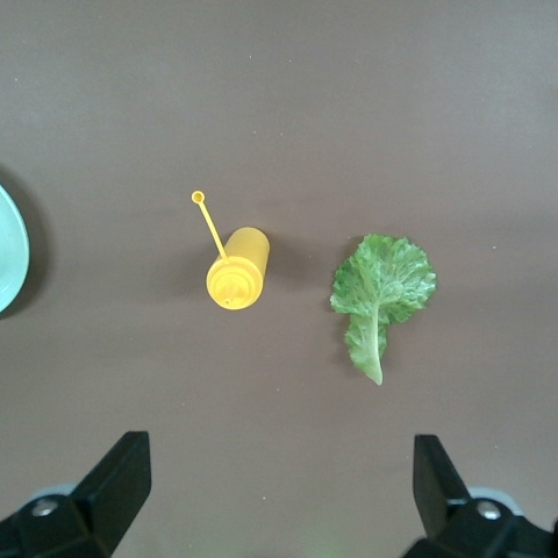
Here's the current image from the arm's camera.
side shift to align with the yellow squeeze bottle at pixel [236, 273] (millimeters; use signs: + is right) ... -51
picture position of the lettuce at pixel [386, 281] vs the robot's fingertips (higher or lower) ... higher
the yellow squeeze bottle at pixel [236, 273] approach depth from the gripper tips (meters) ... 0.209
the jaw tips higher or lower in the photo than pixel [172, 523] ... higher
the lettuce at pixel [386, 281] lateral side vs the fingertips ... right
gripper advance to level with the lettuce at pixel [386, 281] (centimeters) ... 35.2
